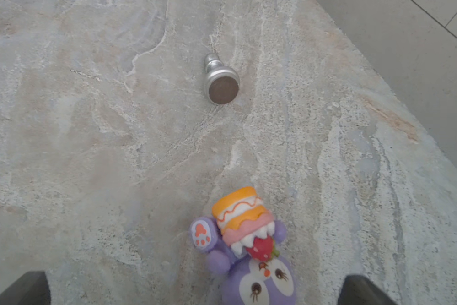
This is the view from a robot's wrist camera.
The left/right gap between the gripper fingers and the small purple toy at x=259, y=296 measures 3.0 cm to the right.
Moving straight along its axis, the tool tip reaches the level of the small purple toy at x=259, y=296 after 2.8 cm.
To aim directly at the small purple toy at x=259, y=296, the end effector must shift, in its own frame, down.
